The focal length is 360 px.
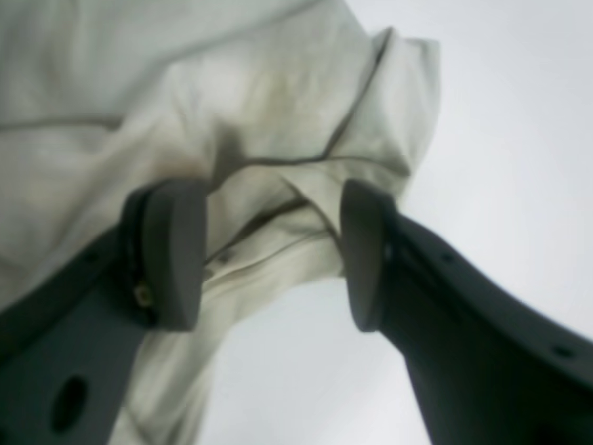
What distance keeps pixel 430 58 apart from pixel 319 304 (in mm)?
180

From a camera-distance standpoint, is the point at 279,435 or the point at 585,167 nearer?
the point at 279,435

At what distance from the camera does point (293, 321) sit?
216 mm

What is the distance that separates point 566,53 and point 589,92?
0.038 meters

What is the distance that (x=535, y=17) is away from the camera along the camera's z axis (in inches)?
12.26

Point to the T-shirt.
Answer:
(113, 131)

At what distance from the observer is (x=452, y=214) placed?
0.260 metres

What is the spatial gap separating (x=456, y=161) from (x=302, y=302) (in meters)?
0.153

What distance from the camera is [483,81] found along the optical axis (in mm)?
285

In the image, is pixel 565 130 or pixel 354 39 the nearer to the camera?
pixel 354 39

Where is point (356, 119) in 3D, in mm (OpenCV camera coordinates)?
(34, -60, 211)

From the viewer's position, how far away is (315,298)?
0.722 ft

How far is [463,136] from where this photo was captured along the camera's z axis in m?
0.273

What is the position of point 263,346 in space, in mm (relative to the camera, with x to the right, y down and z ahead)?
(-20, 72, 209)

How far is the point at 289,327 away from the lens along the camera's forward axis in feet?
0.704

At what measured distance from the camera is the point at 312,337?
218 mm

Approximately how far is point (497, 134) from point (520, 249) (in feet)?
0.284
